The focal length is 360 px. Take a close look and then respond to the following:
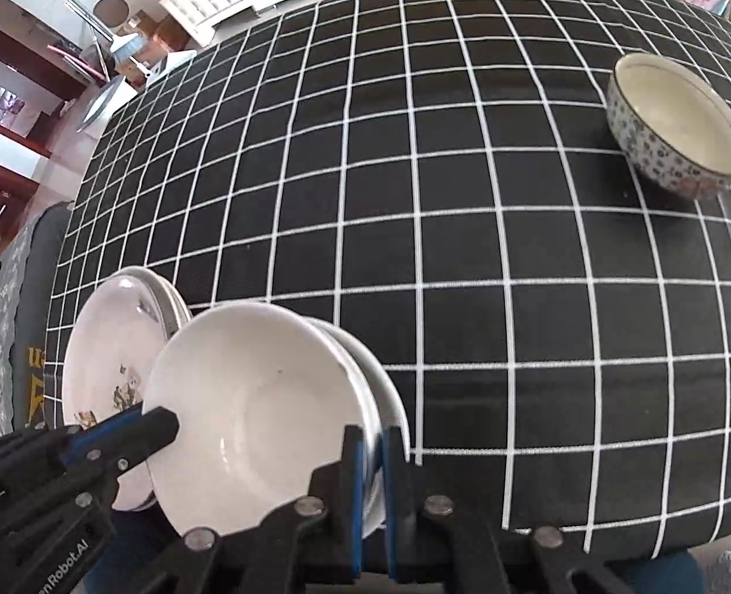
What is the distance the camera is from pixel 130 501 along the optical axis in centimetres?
17.6

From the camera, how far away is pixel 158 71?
3.884ft

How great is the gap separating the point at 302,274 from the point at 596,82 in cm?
27.7

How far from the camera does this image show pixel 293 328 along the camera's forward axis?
0.129 m

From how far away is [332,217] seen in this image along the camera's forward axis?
0.234m

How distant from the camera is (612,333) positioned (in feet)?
0.532

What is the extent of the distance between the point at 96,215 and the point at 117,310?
0.226 metres

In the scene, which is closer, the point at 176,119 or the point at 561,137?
the point at 561,137

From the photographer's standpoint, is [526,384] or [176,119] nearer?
[526,384]

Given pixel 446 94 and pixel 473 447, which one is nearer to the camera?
pixel 473 447

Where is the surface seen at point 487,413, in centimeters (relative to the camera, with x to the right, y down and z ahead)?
(6.5, 6.1, 17.3)

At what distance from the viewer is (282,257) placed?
0.239 m

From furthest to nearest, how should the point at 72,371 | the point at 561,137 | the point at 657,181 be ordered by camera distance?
the point at 72,371
the point at 561,137
the point at 657,181

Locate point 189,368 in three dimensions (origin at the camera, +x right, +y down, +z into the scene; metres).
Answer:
(-0.080, 0.030, 0.144)

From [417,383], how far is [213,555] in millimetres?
148

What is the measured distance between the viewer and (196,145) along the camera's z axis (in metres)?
0.313

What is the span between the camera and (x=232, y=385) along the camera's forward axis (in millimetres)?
161

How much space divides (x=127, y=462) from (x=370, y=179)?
215 millimetres

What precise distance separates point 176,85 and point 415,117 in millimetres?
373

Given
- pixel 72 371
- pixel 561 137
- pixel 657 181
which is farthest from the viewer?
pixel 72 371

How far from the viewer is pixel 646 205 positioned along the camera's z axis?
17.1 cm

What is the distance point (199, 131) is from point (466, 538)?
398 mm

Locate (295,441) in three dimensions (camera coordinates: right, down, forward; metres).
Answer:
(-0.033, 0.067, 0.154)
